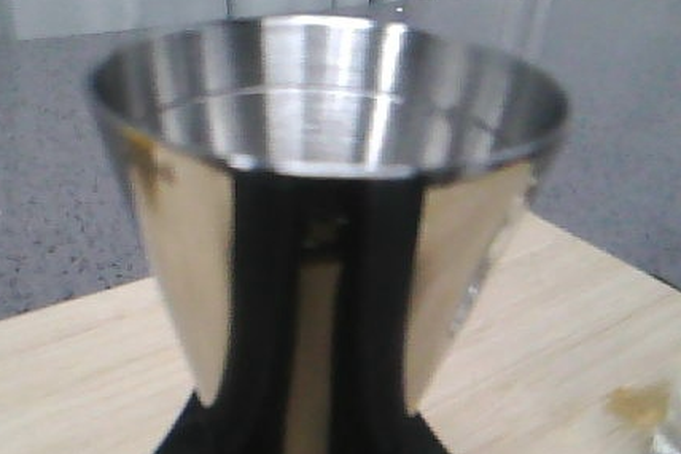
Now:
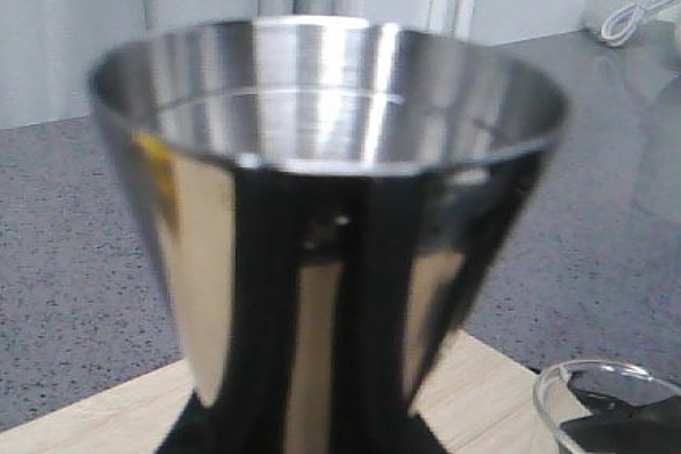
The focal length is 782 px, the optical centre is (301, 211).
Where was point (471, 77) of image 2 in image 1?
moved
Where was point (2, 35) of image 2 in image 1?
out of view
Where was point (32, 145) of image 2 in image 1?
[105, 50]
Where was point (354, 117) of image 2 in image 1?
moved
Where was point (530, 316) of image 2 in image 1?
[640, 232]
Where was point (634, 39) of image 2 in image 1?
out of view
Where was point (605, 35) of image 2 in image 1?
out of view
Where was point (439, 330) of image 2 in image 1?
on the gripper
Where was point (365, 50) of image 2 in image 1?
moved
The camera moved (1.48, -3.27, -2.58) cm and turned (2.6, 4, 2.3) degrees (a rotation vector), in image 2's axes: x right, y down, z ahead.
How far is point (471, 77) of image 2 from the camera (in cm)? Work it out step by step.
In image 1: it moved, so can't triangulate
Depth ≈ 9.3 cm
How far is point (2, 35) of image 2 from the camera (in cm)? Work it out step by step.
In image 1: out of view, so can't triangulate
Depth ≈ 57.1 cm
